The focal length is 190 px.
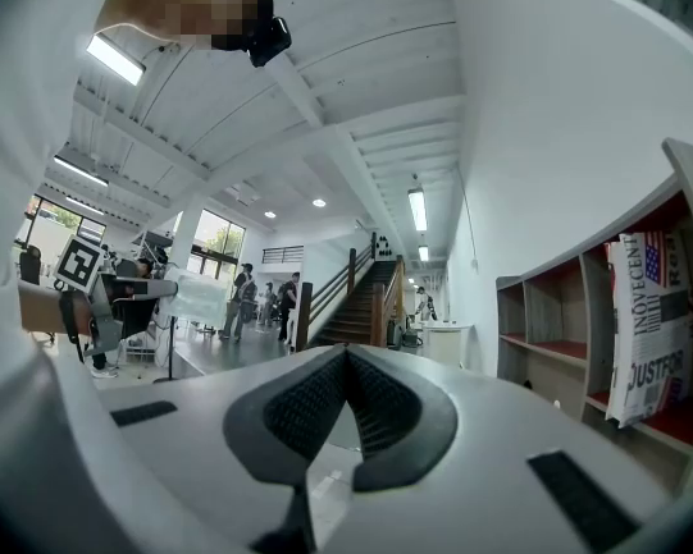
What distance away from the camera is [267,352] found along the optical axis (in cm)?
306.0

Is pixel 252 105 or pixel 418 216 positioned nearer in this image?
pixel 252 105

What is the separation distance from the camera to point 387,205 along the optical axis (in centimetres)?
304.3

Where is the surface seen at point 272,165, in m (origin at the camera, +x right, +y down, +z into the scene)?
(-0.850, -1.240, 1.881)

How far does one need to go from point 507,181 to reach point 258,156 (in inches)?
87.72

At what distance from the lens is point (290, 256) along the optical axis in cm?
522.8

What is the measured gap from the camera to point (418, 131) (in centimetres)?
153.7

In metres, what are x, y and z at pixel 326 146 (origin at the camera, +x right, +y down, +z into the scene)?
(-0.204, -1.253, 1.603)

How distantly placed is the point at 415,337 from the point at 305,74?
521.6cm

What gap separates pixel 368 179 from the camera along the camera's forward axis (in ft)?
7.305

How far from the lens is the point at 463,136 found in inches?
54.19

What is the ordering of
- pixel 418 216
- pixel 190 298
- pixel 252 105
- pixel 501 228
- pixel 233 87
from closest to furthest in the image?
pixel 190 298
pixel 501 228
pixel 233 87
pixel 252 105
pixel 418 216

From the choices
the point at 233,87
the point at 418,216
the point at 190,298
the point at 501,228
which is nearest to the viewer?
the point at 190,298

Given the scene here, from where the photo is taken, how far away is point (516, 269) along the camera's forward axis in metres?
0.804

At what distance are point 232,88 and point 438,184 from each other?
266.7cm

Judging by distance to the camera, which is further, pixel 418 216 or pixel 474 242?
pixel 418 216

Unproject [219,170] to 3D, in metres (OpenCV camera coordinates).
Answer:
(-1.771, -1.422, 2.143)

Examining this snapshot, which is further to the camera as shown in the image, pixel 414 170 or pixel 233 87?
pixel 414 170

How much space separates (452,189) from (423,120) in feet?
4.130

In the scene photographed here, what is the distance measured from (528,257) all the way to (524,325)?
0.302 metres

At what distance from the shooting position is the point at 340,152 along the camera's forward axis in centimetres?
169.4

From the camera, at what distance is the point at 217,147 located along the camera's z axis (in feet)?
6.057

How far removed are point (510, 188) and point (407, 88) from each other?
3.852 feet
